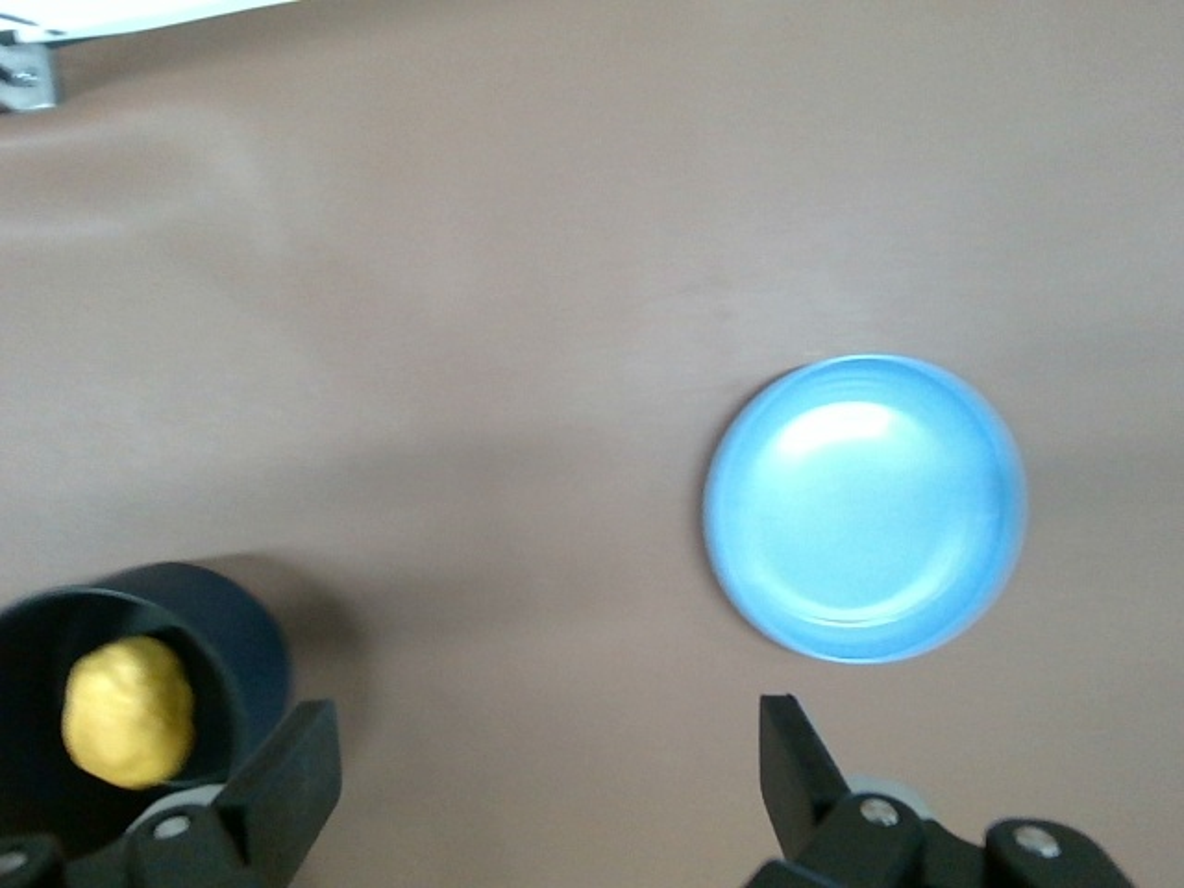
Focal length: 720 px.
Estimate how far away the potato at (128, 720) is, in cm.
43.6
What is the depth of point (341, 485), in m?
0.472
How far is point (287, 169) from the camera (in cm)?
46.0
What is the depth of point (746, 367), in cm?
46.8
